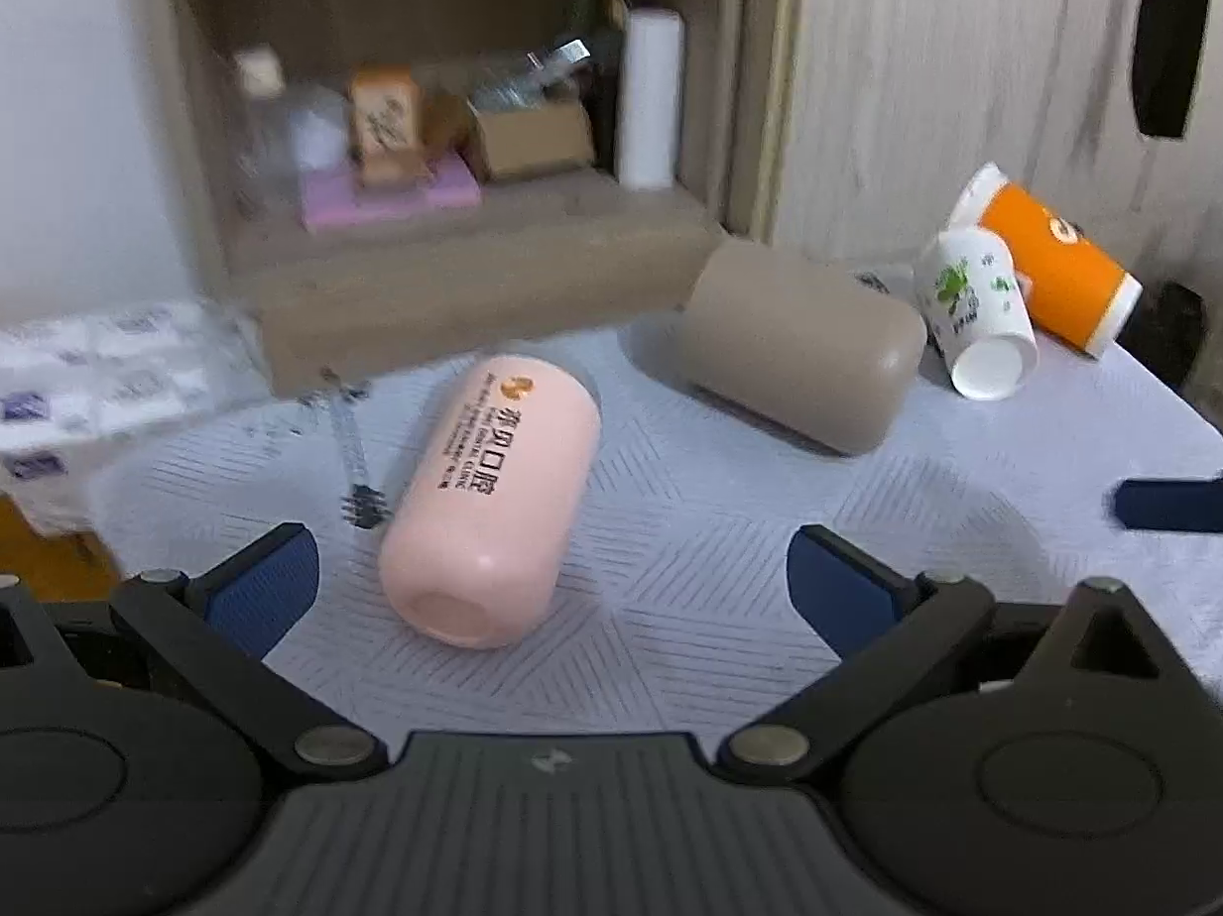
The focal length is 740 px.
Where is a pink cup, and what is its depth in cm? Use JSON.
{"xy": [491, 499], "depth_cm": 23.8}
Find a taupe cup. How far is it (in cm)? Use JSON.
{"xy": [801, 346], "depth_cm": 30.9}
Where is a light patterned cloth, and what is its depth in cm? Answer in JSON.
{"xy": [695, 570], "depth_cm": 28.5}
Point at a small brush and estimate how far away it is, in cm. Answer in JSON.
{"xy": [353, 461], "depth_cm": 32.9}
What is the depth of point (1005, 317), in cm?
33.8
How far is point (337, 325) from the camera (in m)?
0.65
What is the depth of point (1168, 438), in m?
0.33
